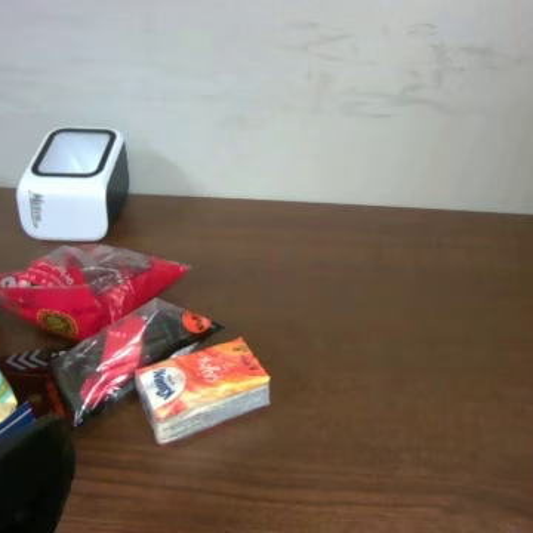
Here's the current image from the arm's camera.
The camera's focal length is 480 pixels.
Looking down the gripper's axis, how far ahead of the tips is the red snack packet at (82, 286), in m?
0.250 metres

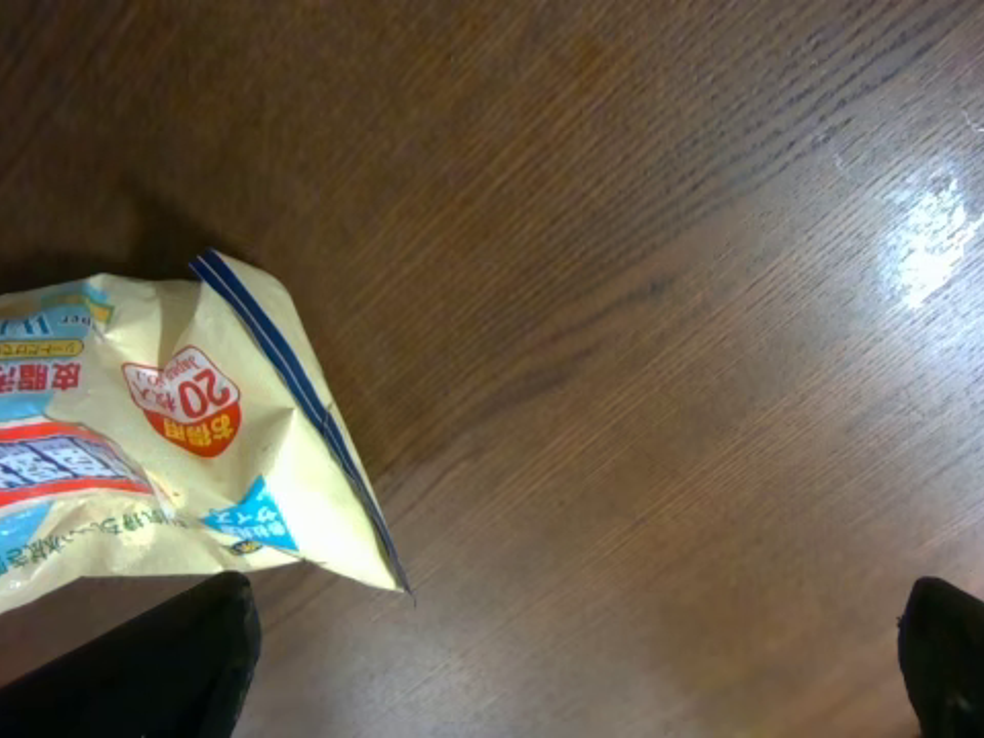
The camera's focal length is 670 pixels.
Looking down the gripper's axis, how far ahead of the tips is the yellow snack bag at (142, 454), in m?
0.091 metres

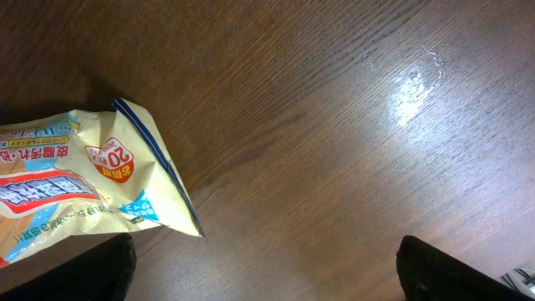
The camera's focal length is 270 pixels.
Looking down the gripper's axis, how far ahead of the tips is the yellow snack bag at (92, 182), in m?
0.090 metres

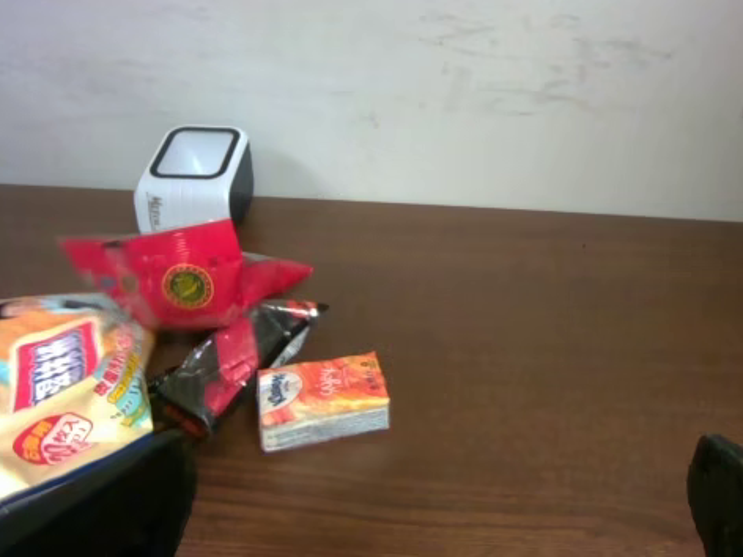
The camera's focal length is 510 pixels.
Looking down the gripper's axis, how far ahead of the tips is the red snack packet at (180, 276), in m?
0.209 metres

